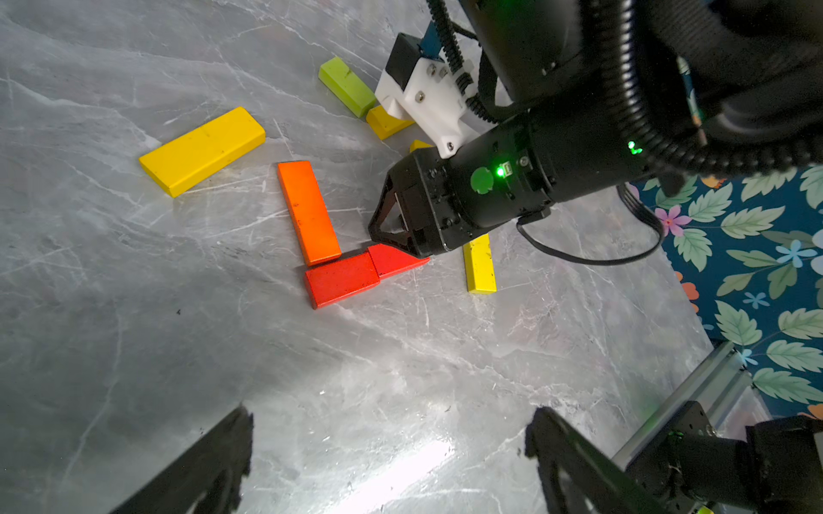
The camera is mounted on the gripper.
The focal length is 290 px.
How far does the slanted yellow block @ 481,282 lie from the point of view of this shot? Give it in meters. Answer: 0.308 meters
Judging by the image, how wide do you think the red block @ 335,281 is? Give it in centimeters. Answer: 3.0 centimeters
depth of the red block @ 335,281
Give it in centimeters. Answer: 24.0 centimeters
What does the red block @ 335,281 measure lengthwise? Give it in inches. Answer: 2.4 inches
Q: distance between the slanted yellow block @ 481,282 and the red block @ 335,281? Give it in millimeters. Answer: 157 millimeters
